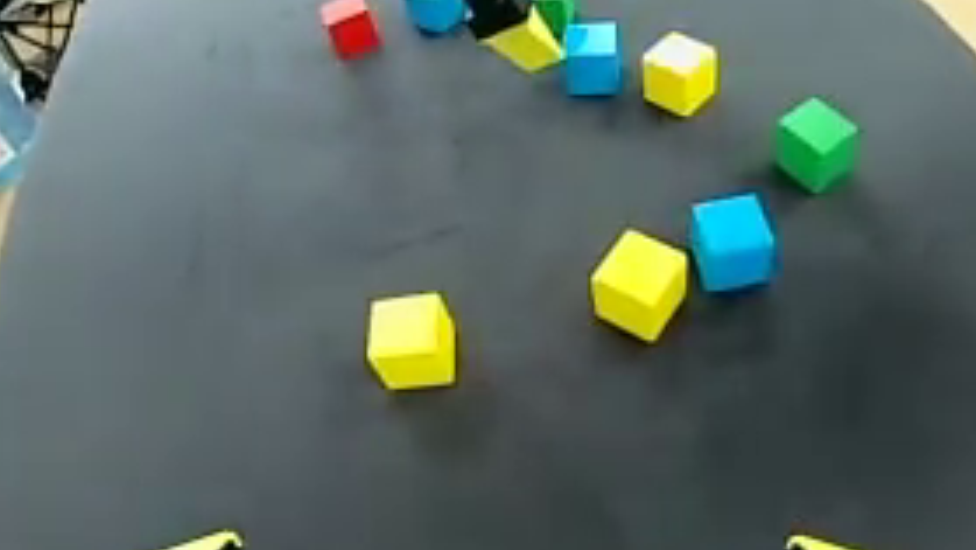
How wide does the yellow cube @ (x=641, y=271) measure?
(A) 64mm
(B) 38mm
(C) 23mm
-> (B)
What is the Euclidean distance between the yellow cube @ (x=641, y=271) and the small green cube @ (x=813, y=131)?
(A) 186mm
(B) 76mm
(C) 119mm
-> (C)
What depth does the camera see the small green cube @ (x=813, y=131) at?
(A) 170mm
(B) 659mm
(C) 86mm
(D) 334mm
-> (D)
